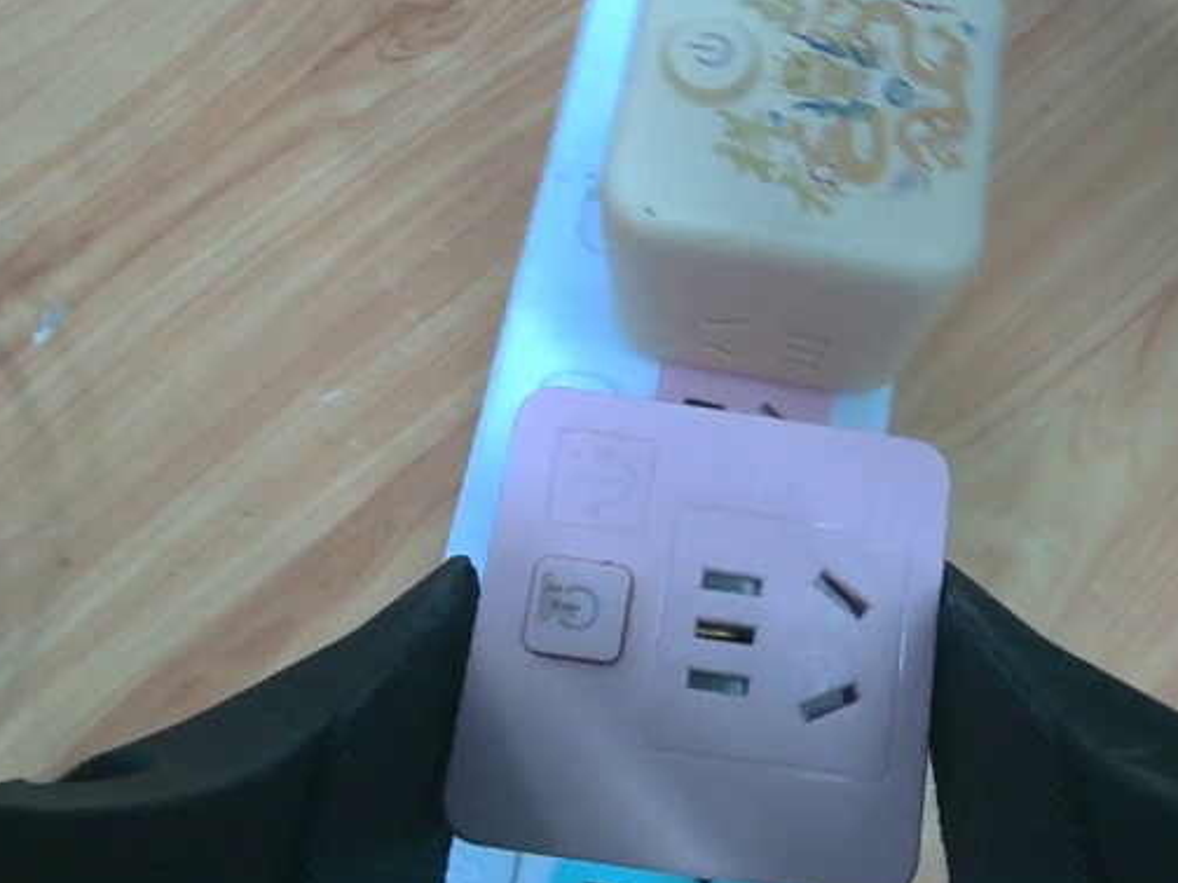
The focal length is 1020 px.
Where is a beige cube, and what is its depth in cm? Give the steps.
Pixel: (806, 111)
Edge pixels: (617, 124), (986, 190)
Size in the image = √((986 − 617)² + (190 − 124)²) = 375 px
Actual size ≈ 5.4 cm
Depth = focal length × actual size ÷ size in the image = 1020 × 5.4 ÷ 375 = 14.7 cm
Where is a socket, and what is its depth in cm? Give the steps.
Pixel: (689, 738)
Edge pixels: (675, 875), (734, 413)
Size in the image = √((734 − 675)² + (875 − 413)²) = 466 px
Actual size ≈ 5.8 cm
Depth = focal length × actual size ÷ size in the image = 1020 × 5.8 ÷ 466 = 12.7 cm
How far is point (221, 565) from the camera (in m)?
0.215
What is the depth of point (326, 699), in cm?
9.3
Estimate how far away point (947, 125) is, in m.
0.147
